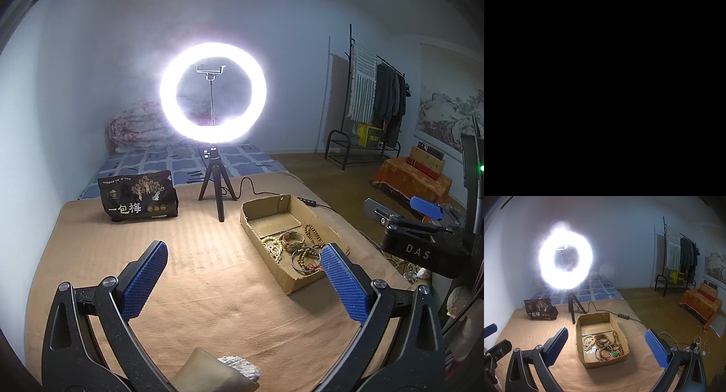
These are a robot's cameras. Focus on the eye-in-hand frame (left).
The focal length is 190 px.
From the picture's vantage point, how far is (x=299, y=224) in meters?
0.506

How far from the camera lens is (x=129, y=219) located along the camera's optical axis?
494mm

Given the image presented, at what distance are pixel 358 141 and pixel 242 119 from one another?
2033 mm

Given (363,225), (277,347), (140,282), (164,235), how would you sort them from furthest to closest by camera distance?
(363,225)
(164,235)
(277,347)
(140,282)

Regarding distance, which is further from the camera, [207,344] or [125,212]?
[125,212]

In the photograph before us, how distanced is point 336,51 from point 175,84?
2337mm

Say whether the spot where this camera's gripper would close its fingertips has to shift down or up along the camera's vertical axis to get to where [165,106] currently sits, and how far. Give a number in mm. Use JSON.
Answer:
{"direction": "up", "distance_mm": 231}

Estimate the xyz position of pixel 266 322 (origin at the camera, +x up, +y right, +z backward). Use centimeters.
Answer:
(-23.9, 4.3, -27.2)

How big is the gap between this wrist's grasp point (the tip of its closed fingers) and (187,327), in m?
0.259

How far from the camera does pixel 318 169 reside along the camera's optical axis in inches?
69.83

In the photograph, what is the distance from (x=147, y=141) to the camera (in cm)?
108.4

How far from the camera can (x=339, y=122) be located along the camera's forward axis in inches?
84.38

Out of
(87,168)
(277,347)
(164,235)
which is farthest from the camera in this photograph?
(87,168)

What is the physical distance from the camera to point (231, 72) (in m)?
1.479

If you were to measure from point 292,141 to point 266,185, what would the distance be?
154.1 cm

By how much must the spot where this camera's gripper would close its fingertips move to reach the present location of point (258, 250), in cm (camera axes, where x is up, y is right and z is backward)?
(-10.6, 3.8, -28.3)

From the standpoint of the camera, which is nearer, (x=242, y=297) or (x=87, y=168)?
(x=242, y=297)

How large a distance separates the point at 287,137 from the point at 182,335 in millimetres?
2085

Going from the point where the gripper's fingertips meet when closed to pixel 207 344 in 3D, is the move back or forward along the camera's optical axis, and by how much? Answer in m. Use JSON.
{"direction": "forward", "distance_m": 0.097}

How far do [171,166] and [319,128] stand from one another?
1925 millimetres

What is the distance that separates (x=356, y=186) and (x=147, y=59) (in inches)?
84.93

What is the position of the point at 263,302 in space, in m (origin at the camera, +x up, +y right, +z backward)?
(-0.217, 0.040, -0.309)

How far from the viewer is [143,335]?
21.9 cm

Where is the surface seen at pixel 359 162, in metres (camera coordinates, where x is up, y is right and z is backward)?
(0.359, 1.513, -2.045)

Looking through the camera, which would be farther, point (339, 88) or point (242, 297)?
point (339, 88)

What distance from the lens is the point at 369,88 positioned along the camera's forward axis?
1.542 metres

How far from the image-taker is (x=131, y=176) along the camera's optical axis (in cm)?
44.0
